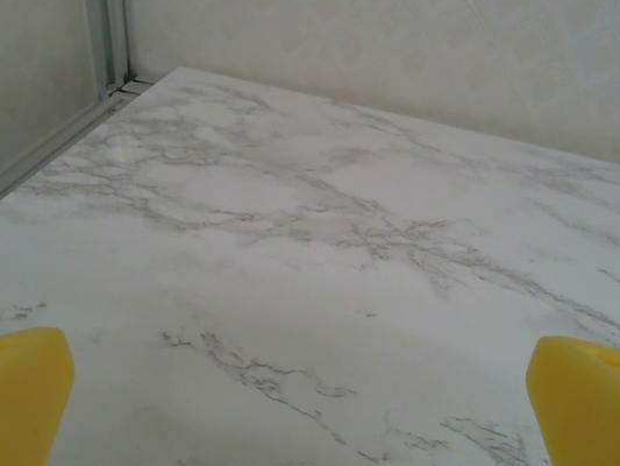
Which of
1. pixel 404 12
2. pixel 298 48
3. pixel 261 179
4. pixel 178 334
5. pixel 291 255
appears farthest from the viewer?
pixel 298 48

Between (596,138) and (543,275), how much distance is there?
0.240m

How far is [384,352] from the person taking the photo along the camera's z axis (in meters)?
0.239

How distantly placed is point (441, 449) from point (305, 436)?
0.199 feet

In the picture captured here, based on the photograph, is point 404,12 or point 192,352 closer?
point 192,352

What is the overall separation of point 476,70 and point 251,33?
0.228m

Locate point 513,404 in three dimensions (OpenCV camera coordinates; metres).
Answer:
(0.099, 0.084, 0.227)

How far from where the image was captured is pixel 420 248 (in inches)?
12.13

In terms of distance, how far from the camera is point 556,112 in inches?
17.82

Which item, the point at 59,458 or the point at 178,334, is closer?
the point at 59,458

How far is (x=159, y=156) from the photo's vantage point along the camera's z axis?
1.140 feet

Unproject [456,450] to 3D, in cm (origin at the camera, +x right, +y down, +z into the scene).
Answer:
(6.5, 9.6, 20.6)

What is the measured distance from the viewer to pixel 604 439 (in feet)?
0.249

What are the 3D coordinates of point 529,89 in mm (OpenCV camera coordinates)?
(215, -141, 443)

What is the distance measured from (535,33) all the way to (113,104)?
15.94 inches

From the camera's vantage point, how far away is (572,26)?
401 millimetres

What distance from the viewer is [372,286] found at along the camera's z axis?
0.903 feet

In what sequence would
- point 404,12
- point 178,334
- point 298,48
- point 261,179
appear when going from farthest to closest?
point 298,48 → point 404,12 → point 261,179 → point 178,334

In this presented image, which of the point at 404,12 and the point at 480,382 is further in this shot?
the point at 404,12

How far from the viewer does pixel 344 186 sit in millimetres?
352

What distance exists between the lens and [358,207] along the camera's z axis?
1.097ft

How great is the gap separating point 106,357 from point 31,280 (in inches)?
2.70

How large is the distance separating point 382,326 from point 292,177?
5.78 inches
